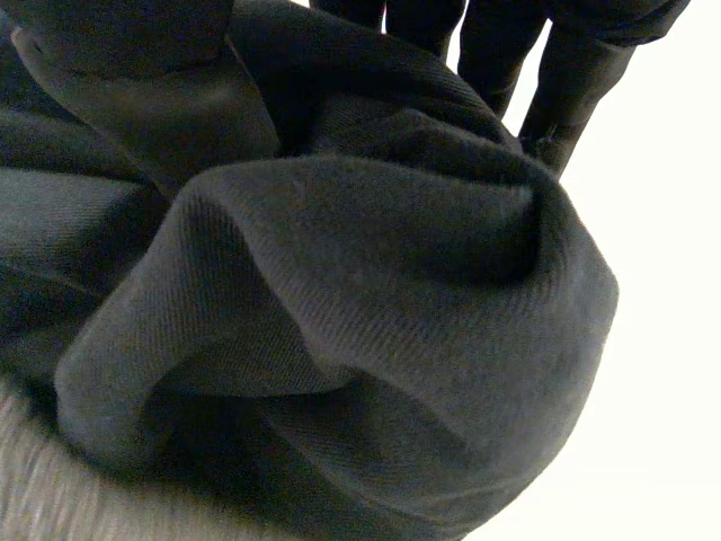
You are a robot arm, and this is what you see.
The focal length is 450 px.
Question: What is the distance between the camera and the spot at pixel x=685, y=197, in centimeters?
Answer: 49.6 cm

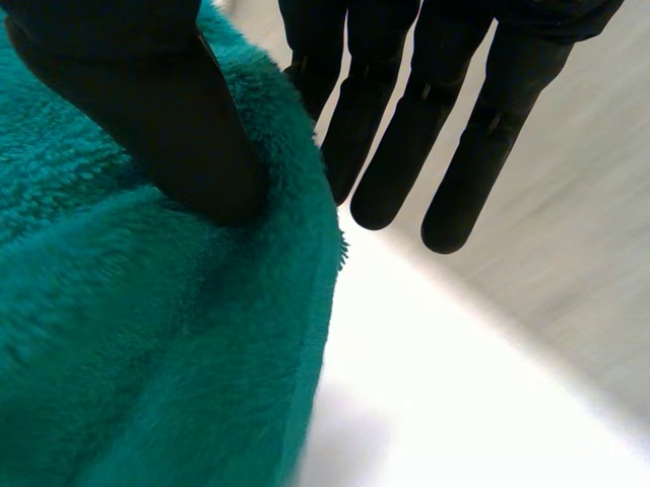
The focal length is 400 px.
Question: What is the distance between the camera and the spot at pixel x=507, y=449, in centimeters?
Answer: 30.1 cm

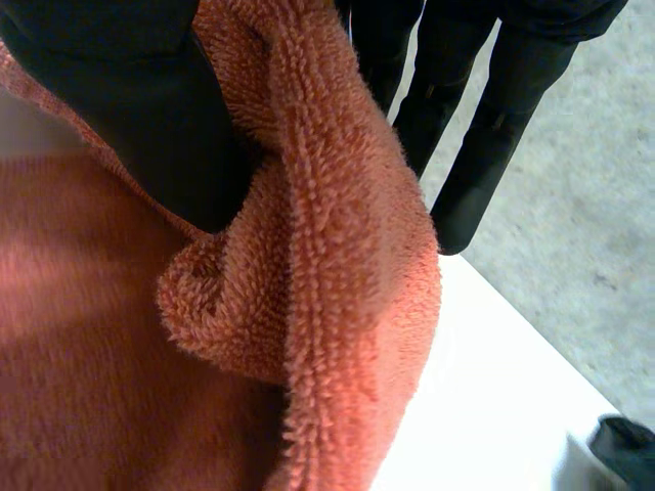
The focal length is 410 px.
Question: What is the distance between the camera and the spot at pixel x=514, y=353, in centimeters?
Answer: 40.9 cm

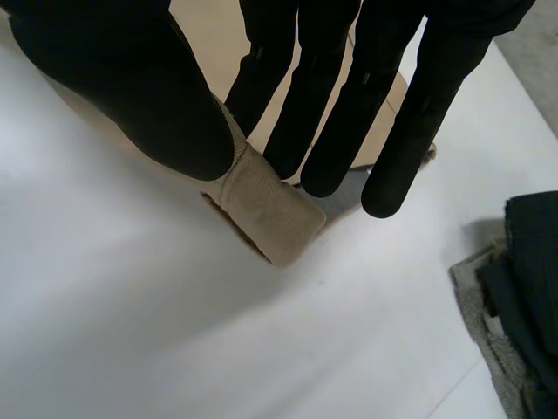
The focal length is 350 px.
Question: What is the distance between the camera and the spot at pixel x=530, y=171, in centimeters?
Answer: 50.7 cm

